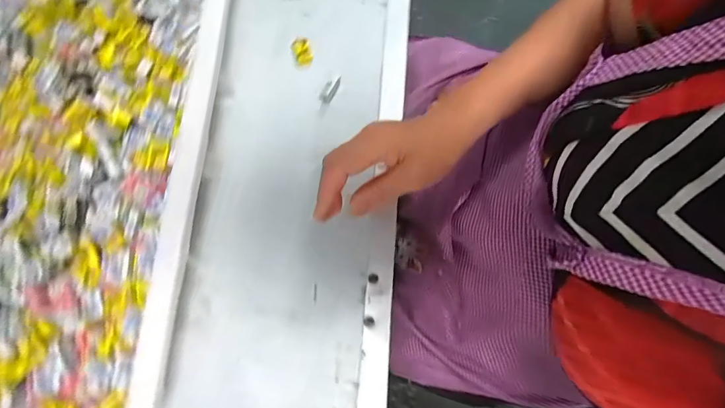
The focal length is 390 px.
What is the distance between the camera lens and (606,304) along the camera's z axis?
0.718ft

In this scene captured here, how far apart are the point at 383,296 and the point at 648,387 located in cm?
20.7

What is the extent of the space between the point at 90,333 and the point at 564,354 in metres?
0.353

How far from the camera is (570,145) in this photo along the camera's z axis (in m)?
0.237

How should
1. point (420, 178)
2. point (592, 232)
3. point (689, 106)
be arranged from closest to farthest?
point (689, 106) < point (592, 232) < point (420, 178)

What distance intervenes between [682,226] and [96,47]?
0.462m

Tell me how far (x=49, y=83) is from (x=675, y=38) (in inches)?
18.65

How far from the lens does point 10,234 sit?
32.1cm

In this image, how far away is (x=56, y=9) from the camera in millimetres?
374

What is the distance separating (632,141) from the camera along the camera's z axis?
8.19 inches

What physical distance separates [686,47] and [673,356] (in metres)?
0.154

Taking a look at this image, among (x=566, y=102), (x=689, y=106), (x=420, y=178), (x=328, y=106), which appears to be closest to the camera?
(x=689, y=106)

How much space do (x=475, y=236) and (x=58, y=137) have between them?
1.268ft

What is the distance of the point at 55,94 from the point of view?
0.350 m

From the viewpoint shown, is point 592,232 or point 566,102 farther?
point 566,102

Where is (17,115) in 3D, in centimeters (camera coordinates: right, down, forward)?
(-30.9, -7.9, 34.6)

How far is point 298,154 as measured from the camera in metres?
0.394

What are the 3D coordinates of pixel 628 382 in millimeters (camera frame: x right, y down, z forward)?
(141, 95, 205)

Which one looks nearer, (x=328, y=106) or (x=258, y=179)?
(x=258, y=179)

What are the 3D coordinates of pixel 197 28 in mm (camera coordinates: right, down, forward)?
(-152, -161, 356)

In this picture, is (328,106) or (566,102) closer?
(566,102)

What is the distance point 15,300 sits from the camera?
308 mm

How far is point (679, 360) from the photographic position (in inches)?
7.31
